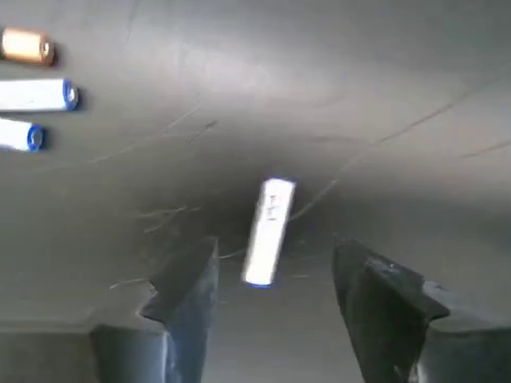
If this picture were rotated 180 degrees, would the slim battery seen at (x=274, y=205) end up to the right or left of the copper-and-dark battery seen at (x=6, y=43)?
left

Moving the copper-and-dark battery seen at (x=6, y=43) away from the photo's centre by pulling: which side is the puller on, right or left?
left

